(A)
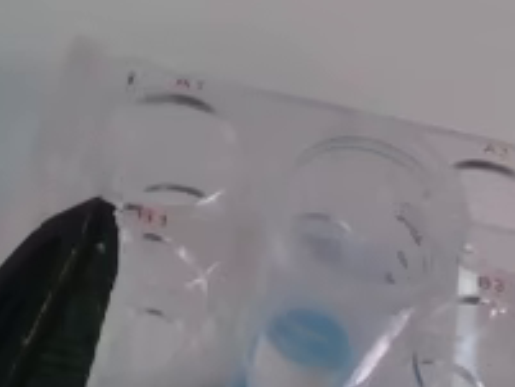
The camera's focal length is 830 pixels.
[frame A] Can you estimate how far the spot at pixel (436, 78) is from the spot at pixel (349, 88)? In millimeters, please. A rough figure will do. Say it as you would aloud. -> thirty-three millimetres
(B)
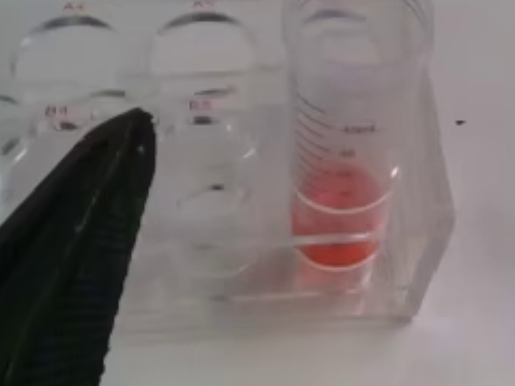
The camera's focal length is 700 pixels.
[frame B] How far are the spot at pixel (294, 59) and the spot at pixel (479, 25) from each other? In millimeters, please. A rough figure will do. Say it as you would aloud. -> one hundred seventy-six millimetres
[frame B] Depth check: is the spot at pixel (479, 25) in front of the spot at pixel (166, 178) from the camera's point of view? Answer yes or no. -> no
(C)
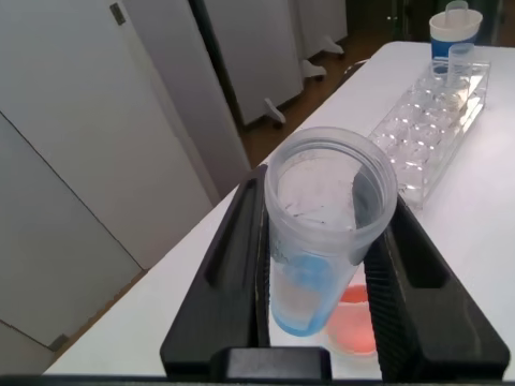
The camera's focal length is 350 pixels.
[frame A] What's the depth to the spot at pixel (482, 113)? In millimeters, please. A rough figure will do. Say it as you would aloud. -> two hundred ninety-one millimetres
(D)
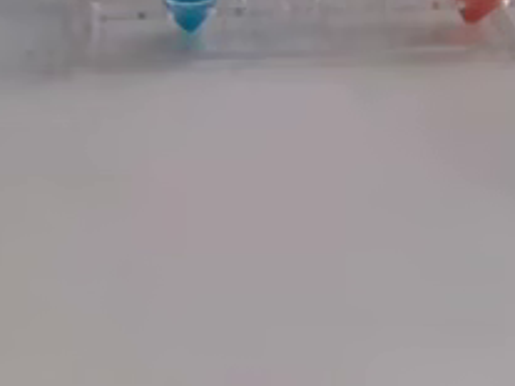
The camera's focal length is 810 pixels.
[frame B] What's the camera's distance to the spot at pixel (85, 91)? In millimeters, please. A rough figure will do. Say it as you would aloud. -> one hundred ninety-eight millimetres
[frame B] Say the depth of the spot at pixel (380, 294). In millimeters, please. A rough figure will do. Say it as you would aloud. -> two hundred thirty-two millimetres
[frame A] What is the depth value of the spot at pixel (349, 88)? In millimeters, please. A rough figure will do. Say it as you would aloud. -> two hundred ninety-two millimetres
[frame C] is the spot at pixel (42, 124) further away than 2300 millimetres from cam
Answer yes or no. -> no
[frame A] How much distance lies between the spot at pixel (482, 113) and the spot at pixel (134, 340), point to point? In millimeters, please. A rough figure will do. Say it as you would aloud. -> one hundred forty-six millimetres
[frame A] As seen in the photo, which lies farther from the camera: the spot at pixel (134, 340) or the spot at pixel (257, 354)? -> the spot at pixel (134, 340)
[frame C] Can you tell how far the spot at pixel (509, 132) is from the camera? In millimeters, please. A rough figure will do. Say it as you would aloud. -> four hundred sixty millimetres
